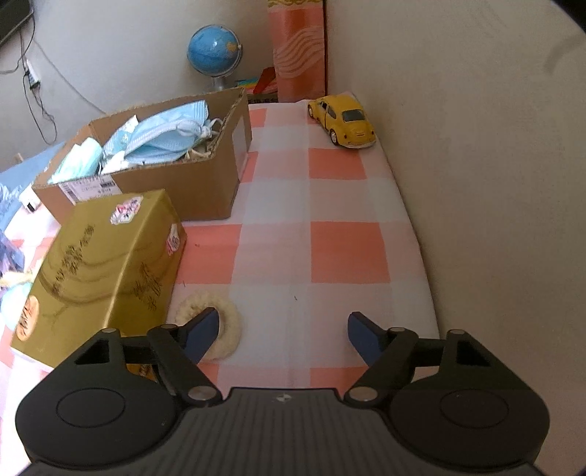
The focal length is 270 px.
estimated depth of the spot at x=103, y=104 (cm)	102.5
the spot at x=253, y=342 depth from viewpoint (cm)	16.0
measured depth of the spot at x=220, y=383 (cm)	14.6
range to the spot at x=317, y=383 (cm)	14.1
the spot at x=425, y=181 z distance from camera (cm)	18.2
